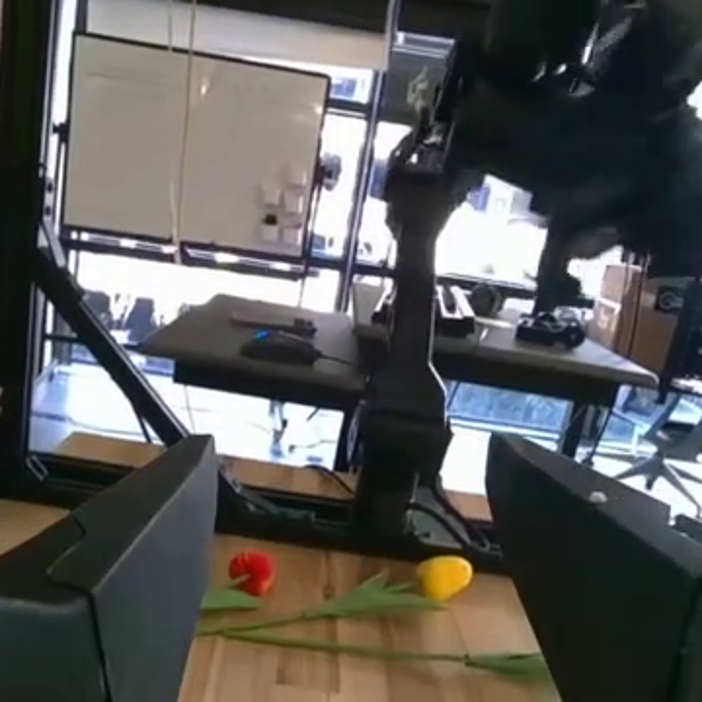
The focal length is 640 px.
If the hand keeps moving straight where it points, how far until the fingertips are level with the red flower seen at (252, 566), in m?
0.314 metres
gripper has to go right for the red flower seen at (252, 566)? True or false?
false
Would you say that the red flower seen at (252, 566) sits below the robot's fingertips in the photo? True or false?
true
